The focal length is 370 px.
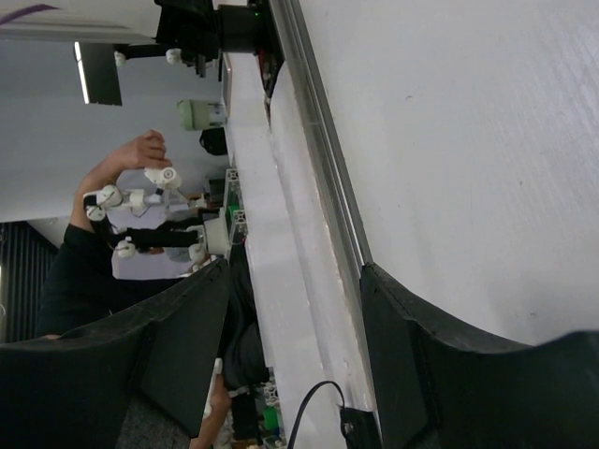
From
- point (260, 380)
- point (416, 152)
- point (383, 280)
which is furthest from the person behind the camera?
point (260, 380)

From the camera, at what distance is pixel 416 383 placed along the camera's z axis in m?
0.072

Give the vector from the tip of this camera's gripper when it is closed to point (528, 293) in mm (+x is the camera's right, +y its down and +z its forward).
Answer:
(107, 14, 18)

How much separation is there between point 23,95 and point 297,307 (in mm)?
2905

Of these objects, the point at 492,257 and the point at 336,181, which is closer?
the point at 492,257

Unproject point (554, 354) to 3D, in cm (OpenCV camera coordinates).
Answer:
(2.5, 1.3, 3.7)

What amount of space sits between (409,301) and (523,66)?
0.408ft

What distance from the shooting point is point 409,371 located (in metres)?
0.076

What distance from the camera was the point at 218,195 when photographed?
2.980 m

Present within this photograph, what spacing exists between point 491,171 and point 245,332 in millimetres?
998

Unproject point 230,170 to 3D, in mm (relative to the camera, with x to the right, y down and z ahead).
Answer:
(-201, -134, 959)

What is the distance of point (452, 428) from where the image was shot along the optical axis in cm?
6.0

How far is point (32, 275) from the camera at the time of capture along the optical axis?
3039 millimetres

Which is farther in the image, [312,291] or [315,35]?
[312,291]

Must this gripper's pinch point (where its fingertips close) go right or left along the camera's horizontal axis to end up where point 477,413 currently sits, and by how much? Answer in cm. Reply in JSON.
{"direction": "right", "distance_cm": 3.1}

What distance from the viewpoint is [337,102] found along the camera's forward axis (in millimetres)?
342

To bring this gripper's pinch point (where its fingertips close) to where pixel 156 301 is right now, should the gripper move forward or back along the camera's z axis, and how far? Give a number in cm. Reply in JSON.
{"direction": "back", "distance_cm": 5.1}

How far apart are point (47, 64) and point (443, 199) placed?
3.074m

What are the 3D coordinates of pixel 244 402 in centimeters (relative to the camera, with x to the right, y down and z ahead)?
(-17.2, 49.3, 99.5)

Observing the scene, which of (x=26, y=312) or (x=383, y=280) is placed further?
(x=26, y=312)

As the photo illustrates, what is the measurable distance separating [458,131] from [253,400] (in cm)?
97.2

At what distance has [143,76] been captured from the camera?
2.666 metres

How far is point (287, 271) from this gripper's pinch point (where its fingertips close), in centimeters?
43.5

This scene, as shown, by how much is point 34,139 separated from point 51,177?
28.5 centimetres

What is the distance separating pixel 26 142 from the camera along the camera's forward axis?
2589mm

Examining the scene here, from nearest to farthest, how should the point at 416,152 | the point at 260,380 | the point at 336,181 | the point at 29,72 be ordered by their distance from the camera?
the point at 416,152
the point at 336,181
the point at 260,380
the point at 29,72

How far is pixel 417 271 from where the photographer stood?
0.812ft
